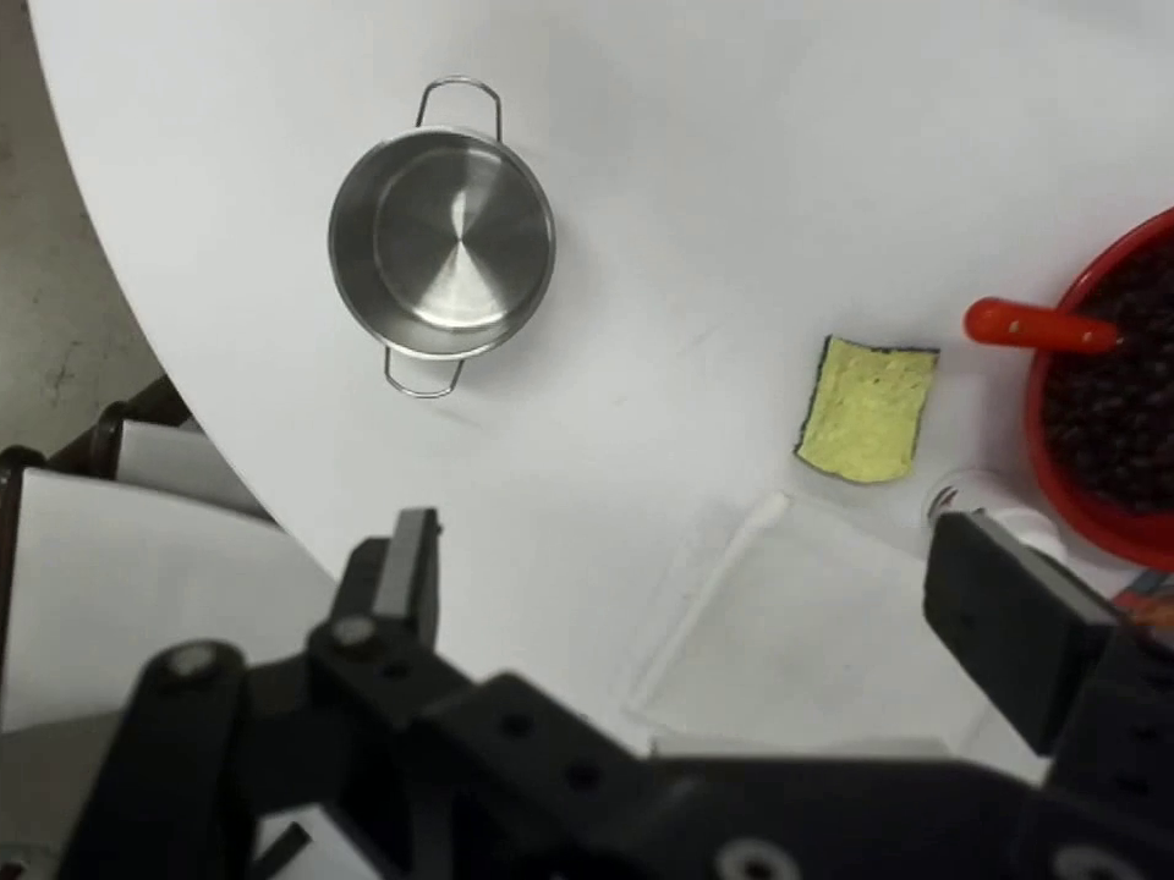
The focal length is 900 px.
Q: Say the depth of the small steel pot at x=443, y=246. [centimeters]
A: Around 43.6 centimeters
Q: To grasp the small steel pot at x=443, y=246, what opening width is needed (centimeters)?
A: Around 10.5 centimeters
